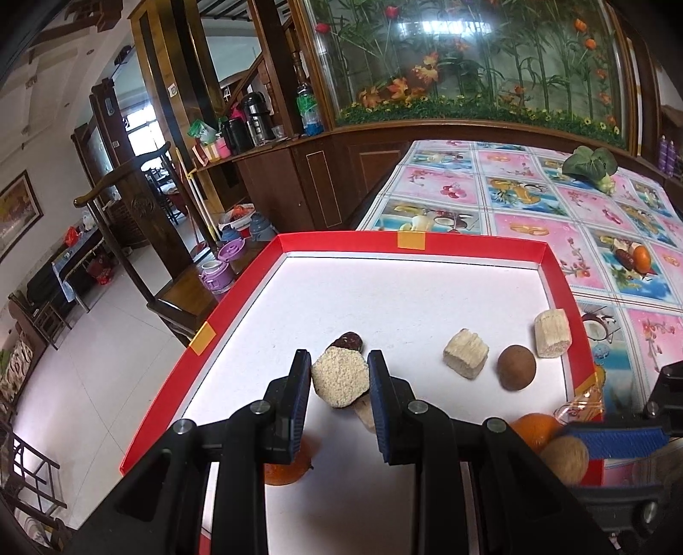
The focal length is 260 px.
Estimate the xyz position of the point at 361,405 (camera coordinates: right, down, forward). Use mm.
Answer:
(11, 58, 122)

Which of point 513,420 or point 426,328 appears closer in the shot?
point 513,420

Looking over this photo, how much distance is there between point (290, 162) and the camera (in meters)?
1.309

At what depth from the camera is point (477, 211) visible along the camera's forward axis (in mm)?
299

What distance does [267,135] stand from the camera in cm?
147.3

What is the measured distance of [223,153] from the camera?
142.9 centimetres

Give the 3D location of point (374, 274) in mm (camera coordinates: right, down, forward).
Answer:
(31, -13, 227)

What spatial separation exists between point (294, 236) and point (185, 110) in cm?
191.1

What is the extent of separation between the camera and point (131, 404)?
1030 mm

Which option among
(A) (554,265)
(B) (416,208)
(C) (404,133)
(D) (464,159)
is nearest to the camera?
(A) (554,265)

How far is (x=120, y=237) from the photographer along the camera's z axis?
3.040 meters

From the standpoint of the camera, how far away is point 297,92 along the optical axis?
121.1 cm

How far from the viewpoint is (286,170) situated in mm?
1357

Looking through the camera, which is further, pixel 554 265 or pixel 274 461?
pixel 554 265

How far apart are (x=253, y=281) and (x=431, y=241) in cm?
16.3

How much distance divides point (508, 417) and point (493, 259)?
5.40 inches

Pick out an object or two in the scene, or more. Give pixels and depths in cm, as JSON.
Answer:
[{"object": "crumbly rice cake", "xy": [340, 381], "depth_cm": 11.2}, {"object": "red tray", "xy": [409, 240], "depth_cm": 22.0}]

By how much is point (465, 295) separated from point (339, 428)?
133mm
